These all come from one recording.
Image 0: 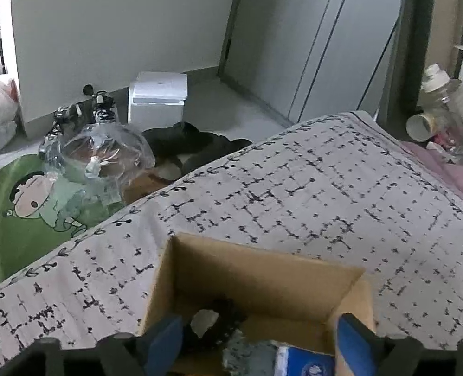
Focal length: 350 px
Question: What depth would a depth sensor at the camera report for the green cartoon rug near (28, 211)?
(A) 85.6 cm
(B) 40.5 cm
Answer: (A)

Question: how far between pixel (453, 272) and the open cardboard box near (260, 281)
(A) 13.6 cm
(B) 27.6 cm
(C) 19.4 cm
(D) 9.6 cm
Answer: (B)

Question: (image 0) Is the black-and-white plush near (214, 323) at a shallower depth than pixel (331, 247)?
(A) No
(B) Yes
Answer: (B)

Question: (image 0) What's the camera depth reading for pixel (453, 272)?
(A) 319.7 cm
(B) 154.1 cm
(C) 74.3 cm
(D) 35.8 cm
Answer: (D)

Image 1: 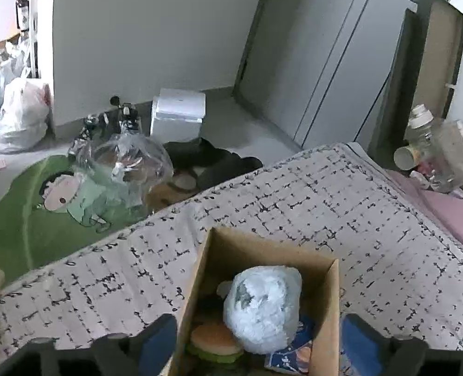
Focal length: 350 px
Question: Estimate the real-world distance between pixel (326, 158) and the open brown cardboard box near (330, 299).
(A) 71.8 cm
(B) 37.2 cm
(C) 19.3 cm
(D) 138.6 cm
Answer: (B)

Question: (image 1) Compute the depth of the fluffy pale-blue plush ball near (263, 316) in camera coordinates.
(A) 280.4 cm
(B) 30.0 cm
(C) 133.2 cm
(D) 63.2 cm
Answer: (B)

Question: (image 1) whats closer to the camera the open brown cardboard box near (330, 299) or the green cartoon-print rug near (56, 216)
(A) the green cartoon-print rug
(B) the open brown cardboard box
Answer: (B)

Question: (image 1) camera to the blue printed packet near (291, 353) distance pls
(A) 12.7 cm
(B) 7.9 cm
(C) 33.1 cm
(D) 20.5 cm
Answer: (C)

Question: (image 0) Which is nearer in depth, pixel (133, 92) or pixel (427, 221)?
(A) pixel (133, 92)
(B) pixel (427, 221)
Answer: (B)

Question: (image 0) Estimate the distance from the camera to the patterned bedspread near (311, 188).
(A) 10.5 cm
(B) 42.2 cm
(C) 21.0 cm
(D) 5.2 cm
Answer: (B)

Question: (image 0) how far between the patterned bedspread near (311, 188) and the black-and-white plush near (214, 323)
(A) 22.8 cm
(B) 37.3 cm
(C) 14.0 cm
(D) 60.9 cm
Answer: (A)

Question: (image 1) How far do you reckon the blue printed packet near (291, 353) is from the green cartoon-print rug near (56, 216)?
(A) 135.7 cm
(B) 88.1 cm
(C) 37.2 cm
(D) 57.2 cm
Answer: (B)

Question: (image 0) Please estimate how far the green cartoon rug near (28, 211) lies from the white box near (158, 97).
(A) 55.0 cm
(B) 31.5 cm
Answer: (A)

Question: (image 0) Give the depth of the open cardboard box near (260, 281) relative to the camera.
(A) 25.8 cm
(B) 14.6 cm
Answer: (A)

